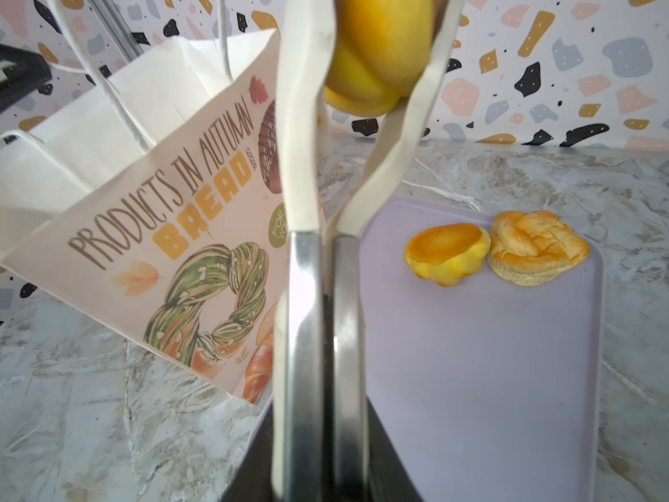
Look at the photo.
Operator: If I'm looking through this camera, how far away is the point at <446, 254> in centimeters? Roughly is fine.
Robot: From where the picture was taken, the point at <446, 254> is about 31 cm away.
Operator: Could you figure out which of the plaited pastry at <538, 252> and point <593, 71> is farther away?
Robot: Between the plaited pastry at <538, 252> and point <593, 71>, the greater distance from the camera belongs to point <593, 71>.
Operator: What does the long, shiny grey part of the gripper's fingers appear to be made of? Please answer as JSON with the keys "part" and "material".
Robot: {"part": "shiny grey section of the gripper fingers", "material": "metal"}
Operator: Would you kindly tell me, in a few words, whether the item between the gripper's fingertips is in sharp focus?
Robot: No, it is rather blurry.
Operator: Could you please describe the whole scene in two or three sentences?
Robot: A pale gripper holds a blurry yellow-orange object above a marble-patterned surface. A flat lilac tray on the surface carries two small golden items that look like baked goods, and a printed bag with white handles stands to the left. Behind them is a white backdrop with a colourful terrazzo-style pattern.
Operator: Work out how far point <178, 383> is from the camera's viewpoint. Give it in centimeters. Roughly is fine.
Robot: The image puts point <178, 383> at a depth of 35 cm.
